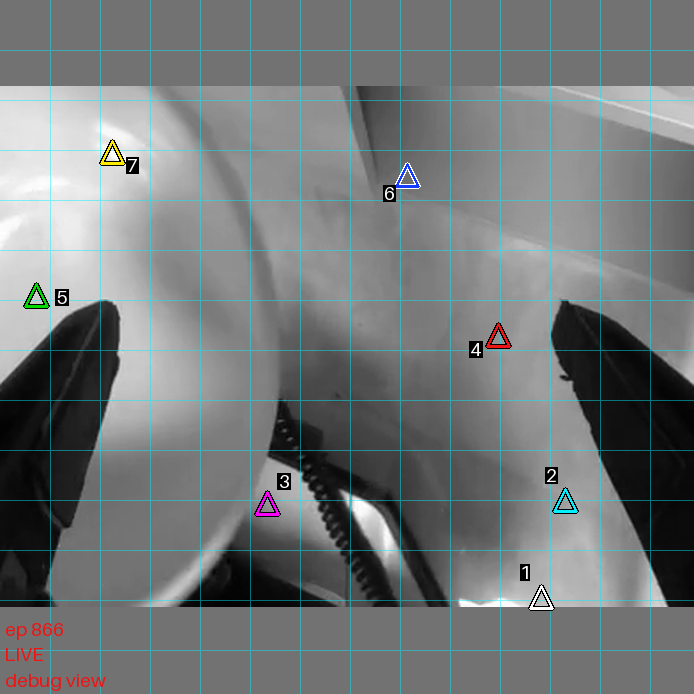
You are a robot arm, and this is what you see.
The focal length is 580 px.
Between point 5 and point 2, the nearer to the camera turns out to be point 5.
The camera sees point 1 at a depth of 0.700 m.
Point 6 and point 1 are 0.512 m apart.
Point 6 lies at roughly 0.618 m from the camera.
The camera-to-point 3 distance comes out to 0.725 m.
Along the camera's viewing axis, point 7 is 0.154 m out.
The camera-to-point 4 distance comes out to 0.705 m.
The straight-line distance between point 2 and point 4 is 0.206 m.
